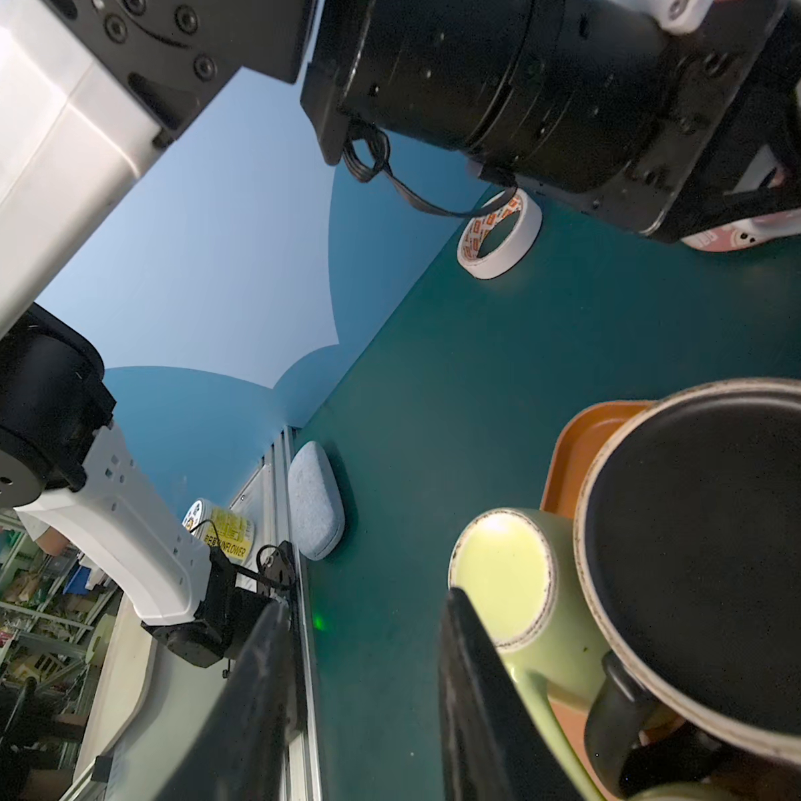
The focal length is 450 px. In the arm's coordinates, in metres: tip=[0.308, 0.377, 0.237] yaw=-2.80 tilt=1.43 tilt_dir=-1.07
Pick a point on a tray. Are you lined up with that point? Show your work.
Tray: pixel (579, 438)
Going straight down, the gripper lands at: (650, 746)
Gap right in the image: about 0.009 m (measured parallel to the ground, though from here the point appears left of the landing spot)
Gap up in the image: about 0.172 m
Image right, in the arm's axes = (cos(yaw), sin(yaw)) = (cos(-2.80), sin(-2.80)) = (-0.942, -0.335)
Image up, in the arm's axes = (-sin(yaw), cos(yaw)) = (0.335, -0.942)
Move = gap right * image right + gap up * image up = 0.009 * (-0.942, -0.335) + 0.172 * (0.335, -0.942) = (0.049, -0.165) m
Goal = tip + move = (0.308, 0.377) + (0.049, -0.165) = (0.357, 0.212) m
Distance to move = sqrt(0.049^2 + (-0.165)^2) = 0.172 m
Lined up (within 0.02 m)? 0.172 >= 0.02, so no
